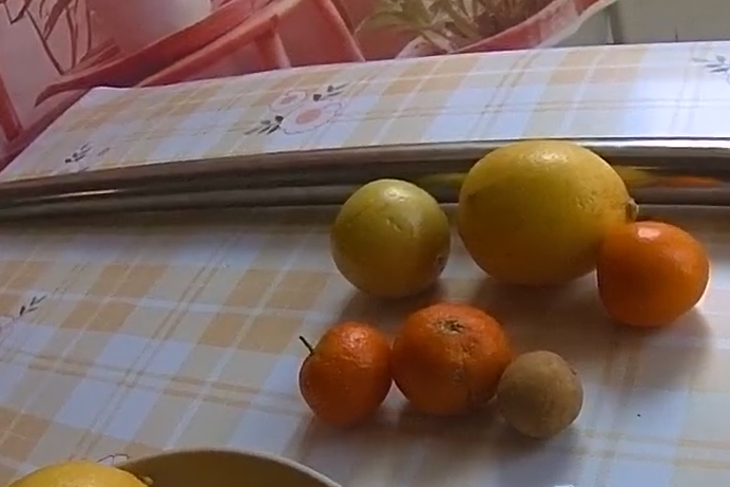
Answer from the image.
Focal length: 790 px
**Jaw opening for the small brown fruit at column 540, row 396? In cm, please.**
around 2.6 cm

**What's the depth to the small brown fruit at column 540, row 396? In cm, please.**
around 24.0 cm

